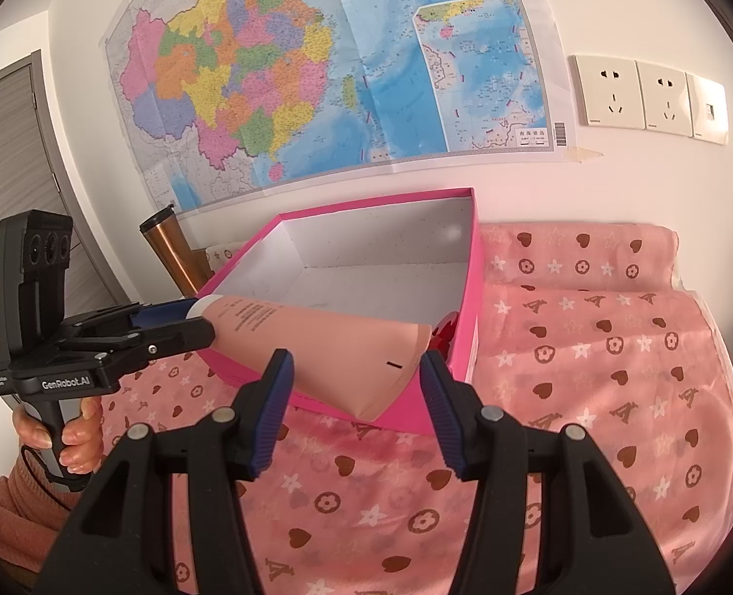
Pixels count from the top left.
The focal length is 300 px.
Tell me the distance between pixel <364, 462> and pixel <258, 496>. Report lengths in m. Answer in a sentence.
The distance is about 0.10 metres.
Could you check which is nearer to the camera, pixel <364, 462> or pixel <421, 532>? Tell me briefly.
Looks like pixel <421, 532>.
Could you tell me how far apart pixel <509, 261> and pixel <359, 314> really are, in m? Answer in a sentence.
That's roughly 0.20 metres.
